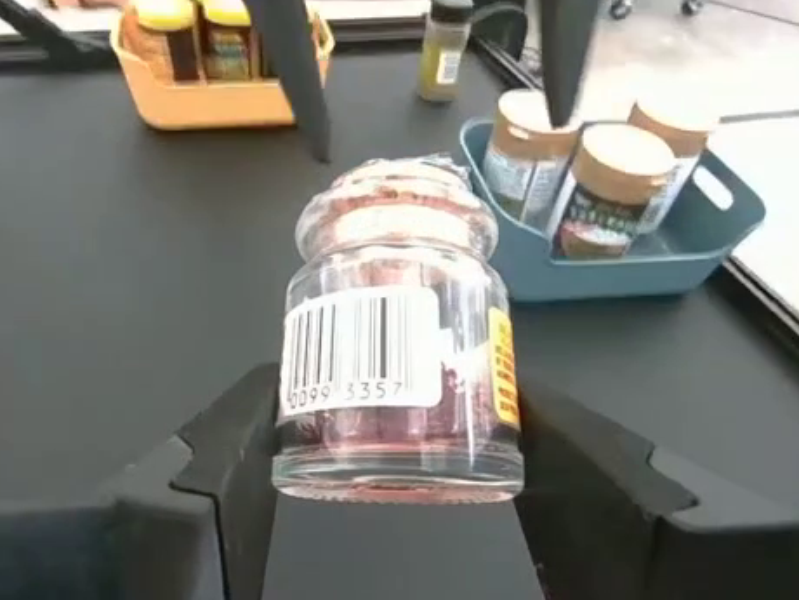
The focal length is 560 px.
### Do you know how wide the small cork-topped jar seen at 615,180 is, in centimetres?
about 5.5cm

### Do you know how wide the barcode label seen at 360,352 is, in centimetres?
about 1.9cm

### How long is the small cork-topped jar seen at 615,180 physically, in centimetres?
about 9.4cm

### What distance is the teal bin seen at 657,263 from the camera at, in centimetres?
about 39.1cm

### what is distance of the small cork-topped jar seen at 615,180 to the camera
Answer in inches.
about 14.0in

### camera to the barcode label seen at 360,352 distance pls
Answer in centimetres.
about 8.6cm

